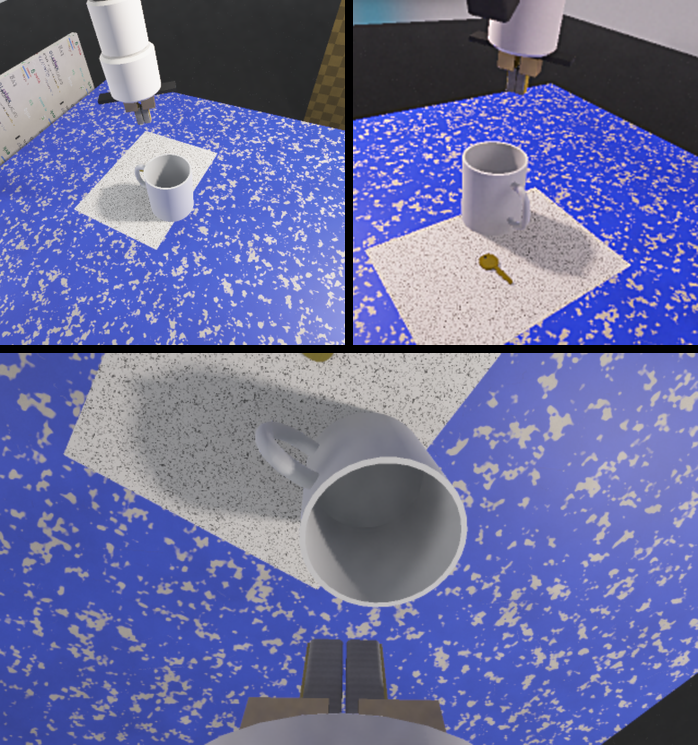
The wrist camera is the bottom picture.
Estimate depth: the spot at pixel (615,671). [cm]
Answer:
42.0
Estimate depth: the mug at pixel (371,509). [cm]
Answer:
31.9
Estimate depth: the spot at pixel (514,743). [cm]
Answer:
46.3
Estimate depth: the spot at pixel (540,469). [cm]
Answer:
31.6
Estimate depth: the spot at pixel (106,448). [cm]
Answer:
29.2
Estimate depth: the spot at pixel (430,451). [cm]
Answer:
30.6
